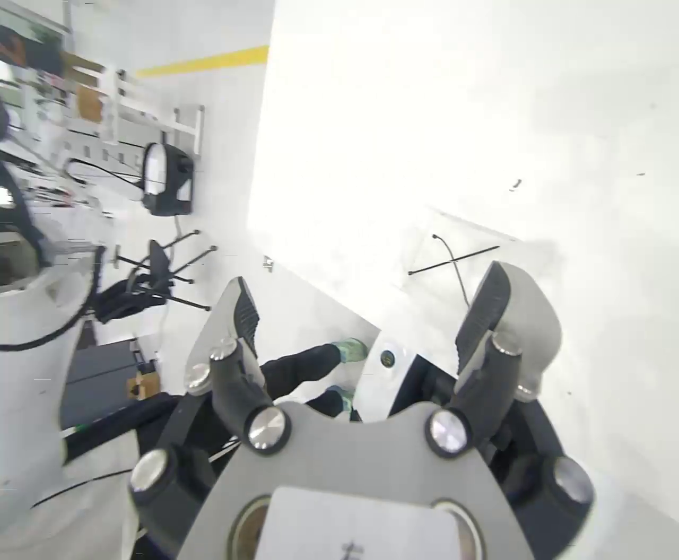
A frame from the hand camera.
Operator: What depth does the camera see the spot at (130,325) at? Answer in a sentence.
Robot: Looking through the camera, the spot at (130,325) is about 4.050 m away.
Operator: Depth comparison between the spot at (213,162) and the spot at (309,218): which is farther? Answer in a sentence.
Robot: Ranking the spot at (213,162) and the spot at (309,218) by depth, the farther comes out as the spot at (213,162).
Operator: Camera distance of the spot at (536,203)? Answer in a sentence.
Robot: The spot at (536,203) has a depth from the camera of 0.209 m.
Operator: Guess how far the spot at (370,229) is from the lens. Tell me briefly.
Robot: The depth at the spot at (370,229) is 0.320 m.
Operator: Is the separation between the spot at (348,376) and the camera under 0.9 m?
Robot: no
